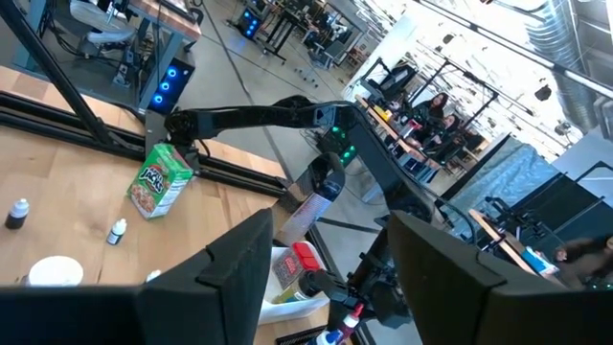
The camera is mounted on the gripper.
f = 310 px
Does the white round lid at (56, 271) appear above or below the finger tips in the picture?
below
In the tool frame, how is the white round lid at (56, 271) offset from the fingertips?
left 10.5 inches, then down 6.0 inches, then forward 6.5 inches
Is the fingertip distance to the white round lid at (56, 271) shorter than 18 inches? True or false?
true
